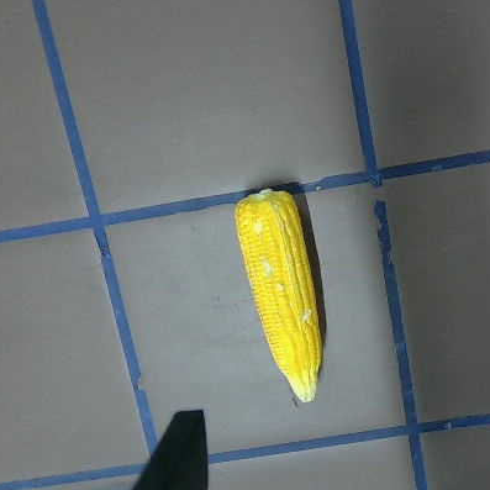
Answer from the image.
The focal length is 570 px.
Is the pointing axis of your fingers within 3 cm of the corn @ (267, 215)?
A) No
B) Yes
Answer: A
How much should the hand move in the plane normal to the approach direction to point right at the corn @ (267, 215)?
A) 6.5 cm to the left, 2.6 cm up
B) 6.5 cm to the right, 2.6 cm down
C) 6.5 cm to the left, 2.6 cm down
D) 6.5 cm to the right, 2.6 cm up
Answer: A
